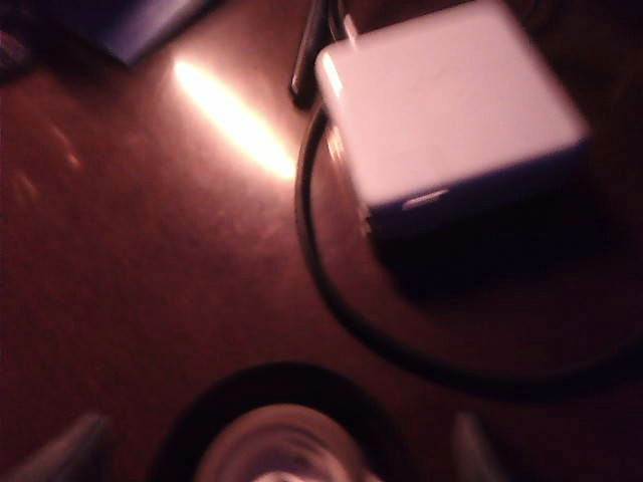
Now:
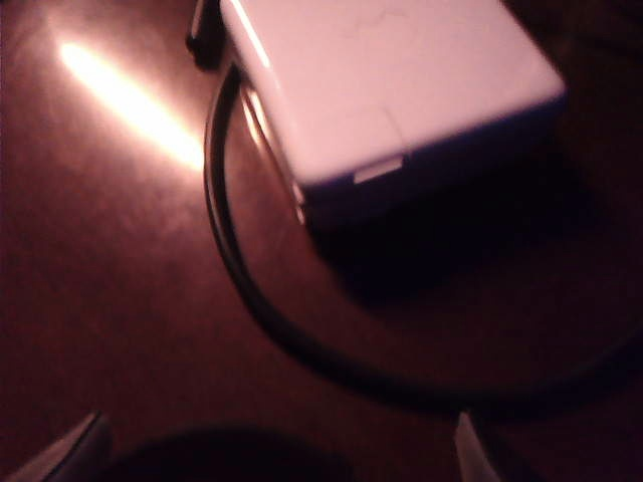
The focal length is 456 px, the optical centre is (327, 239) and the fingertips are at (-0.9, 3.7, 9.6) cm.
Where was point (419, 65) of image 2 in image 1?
[465, 115]
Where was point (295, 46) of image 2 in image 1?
[368, 99]
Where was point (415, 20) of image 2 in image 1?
[466, 78]
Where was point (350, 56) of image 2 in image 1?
[410, 106]
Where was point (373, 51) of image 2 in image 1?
[429, 103]
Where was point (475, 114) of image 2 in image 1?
[508, 156]
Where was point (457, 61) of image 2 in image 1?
[497, 113]
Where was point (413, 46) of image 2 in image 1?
[462, 99]
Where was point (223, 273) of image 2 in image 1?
[305, 269]
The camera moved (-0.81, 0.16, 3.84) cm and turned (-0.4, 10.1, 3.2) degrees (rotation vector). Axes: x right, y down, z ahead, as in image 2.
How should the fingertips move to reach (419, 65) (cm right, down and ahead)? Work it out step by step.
In image 1: (465, 115)
Lens distortion: small
Corrected for the turn = (465, 115) rotated by (0.4, -10.1, -3.2) degrees = (374, 111)
Disparity in y = 111 − 65 = 46 px
Pixels from centre = 111 − 239 = -128 px
Depth = (focal length × move down − pixels from centre × move ahead) ÷ disparity = (456 × 0.16 − (-128) × 3.84) ÷ 46 = (72.96 − (-491.52)) ÷ 46 = 564.48 ÷ 46 = 12.3 cm
Right of the camera = (x − centre x) × depth ÷ focal length = (419 − 327) × 12.3 ÷ 456 = 2.5 cm
Down from the camera = (y − centre y) × depth ÷ focal length = (65 − 239) × 12.3 ÷ 456 = -4.7 cm
From the fingertips = (right, down, depth) − fingertips = (2.5, -4.7, 12.3) − (-0.9, 3.7, 9.6) = (3.4, -8.4, 2.7) cm
Between the fingers? no
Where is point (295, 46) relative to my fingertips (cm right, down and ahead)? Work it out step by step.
In image 1: (368, 99)
Lens distortion: small
Corrected for the turn = (368, 99) rotated by (0.4, -10.1, -3.2) degrees = (279, 96)
Disparity in y = 96 − 46 = 50 px
Pixels from centre = 96 − 239 = -143 px
Depth = (focal length × move down − pixels from centre × move ahead) ÷ disparity = (456 × 0.16 − (-143) × 3.84) ÷ 50 = (72.96 − (-549.12)) ÷ 50 = 622.08 ÷ 50 = 12.4 cm
Right of the camera = (x − centre x) × depth ÷ focal length = (295 − 327) × 12.4 ÷ 456 = -0.9 cm
Down from the camera = (y − centre y) × depth ÷ focal length = (46 − 239) × 12.4 ÷ 456 = -5.2 cm
From the fingertips = (right, down, depth) − fingertips = (-0.9, -5.2, 12.4) − (-0.9, 3.7, 9.6) = (0.0, -8.9, 2.8) cm
Between the fingers? no
